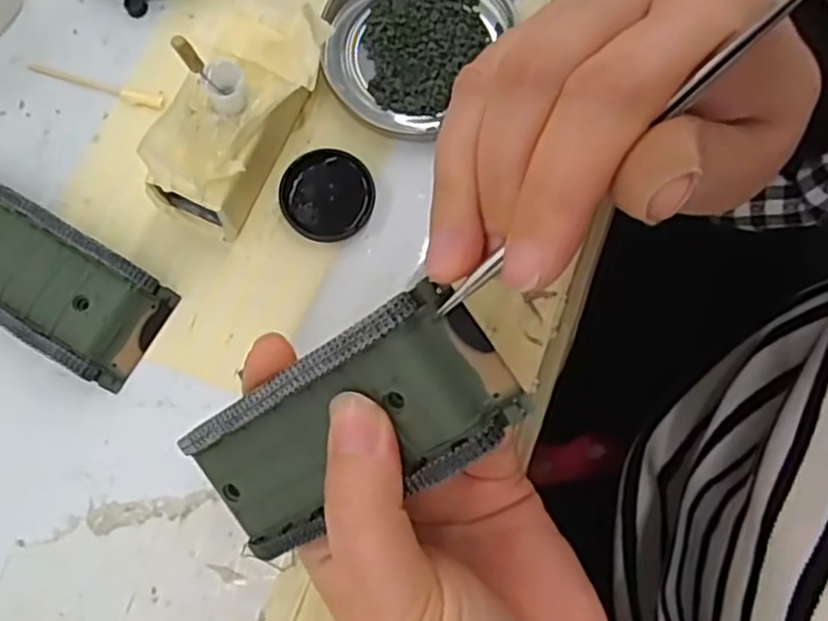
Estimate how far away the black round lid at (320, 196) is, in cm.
27.7
